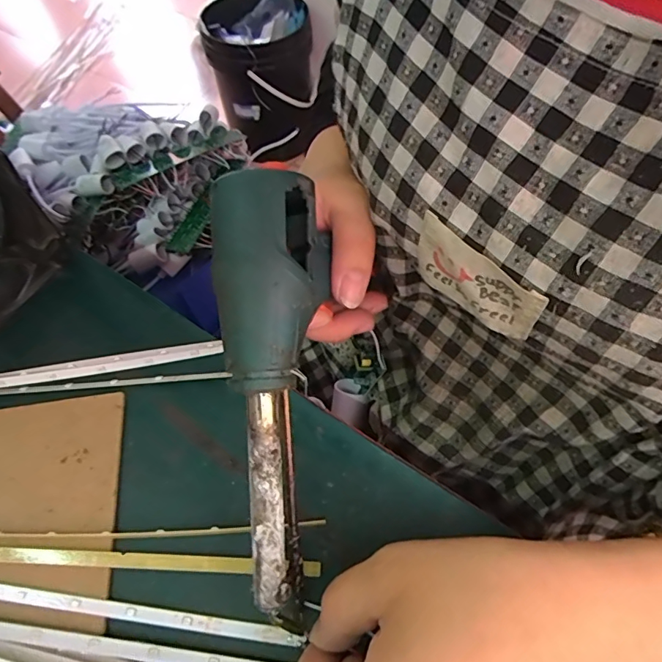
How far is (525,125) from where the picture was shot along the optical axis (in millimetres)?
167

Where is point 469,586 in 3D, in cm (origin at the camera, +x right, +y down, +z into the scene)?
(4.3, 7.9, 14.6)

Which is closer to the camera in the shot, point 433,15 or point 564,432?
point 433,15

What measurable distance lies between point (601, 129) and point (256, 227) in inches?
4.74

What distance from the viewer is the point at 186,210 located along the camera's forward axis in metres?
0.703

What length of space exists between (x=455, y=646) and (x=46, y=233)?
0.305m

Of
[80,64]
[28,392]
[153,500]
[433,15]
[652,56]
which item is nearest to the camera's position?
[652,56]

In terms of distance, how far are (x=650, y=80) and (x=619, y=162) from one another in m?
0.024

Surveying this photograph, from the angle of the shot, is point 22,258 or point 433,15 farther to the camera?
point 22,258

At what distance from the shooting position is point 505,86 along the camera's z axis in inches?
6.70

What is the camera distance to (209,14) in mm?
1414

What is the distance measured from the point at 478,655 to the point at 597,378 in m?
0.114

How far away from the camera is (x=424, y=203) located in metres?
0.194

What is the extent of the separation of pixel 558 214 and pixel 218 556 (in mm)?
198

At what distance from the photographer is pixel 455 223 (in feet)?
0.622

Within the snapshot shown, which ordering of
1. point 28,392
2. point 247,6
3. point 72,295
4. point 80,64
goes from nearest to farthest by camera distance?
point 28,392 → point 72,295 → point 247,6 → point 80,64

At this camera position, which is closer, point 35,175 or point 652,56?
point 652,56

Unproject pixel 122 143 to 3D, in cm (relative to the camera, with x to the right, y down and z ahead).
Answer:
(-29.4, -26.5, 66.6)

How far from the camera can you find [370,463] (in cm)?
23.7

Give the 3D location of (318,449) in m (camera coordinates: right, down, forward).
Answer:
(-0.007, 0.060, 0.241)

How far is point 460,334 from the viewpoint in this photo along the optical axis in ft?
0.893

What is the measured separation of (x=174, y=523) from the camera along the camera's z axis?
22.4cm

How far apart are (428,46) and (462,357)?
0.160 metres
